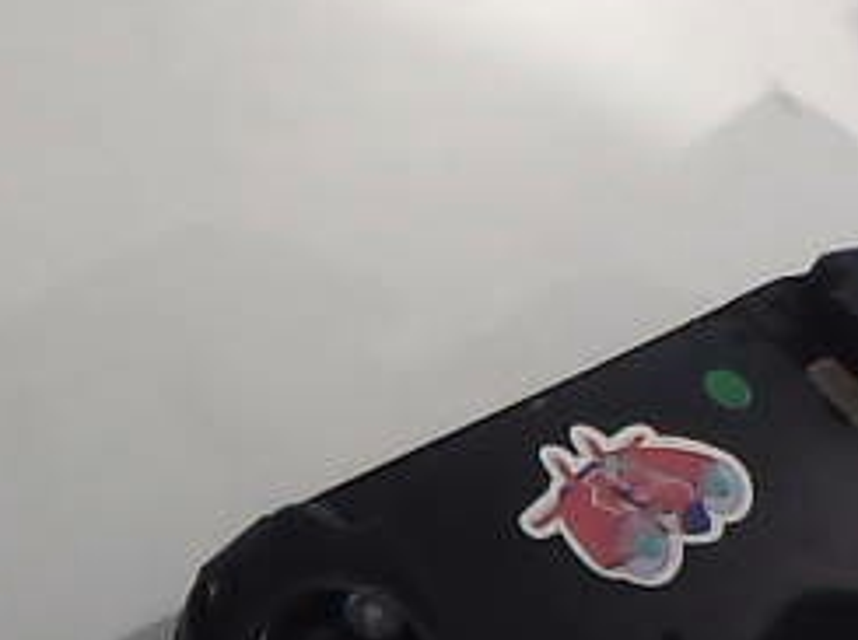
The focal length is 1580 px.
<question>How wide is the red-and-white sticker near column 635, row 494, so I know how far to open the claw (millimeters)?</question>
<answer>38 mm</answer>
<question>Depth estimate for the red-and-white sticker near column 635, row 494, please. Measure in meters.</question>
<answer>0.327 m</answer>
